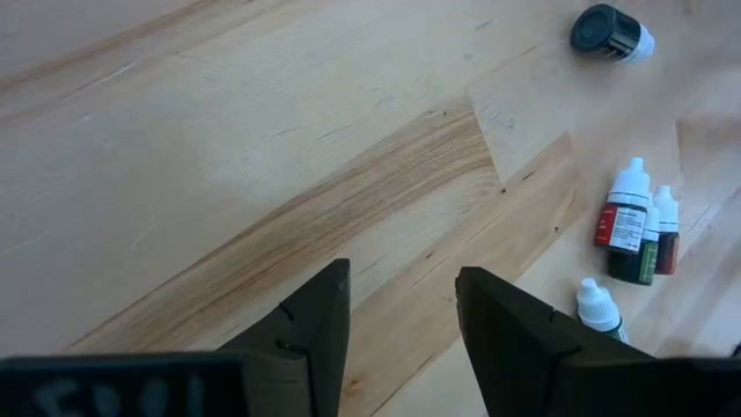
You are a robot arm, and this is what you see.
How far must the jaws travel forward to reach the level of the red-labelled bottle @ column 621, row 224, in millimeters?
71 millimeters.
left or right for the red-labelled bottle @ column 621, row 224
Right.
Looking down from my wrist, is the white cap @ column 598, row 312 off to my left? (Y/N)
N.
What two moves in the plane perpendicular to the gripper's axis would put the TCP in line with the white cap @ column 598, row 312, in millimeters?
Right 97 millimeters / down 51 millimeters.
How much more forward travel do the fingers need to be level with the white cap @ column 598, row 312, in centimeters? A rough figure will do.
6 centimeters.
